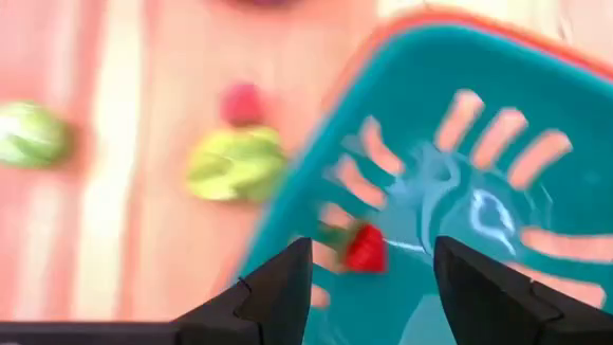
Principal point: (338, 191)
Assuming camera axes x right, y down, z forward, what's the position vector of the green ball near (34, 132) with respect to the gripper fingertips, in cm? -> (-22.8, -6.1, 13.2)
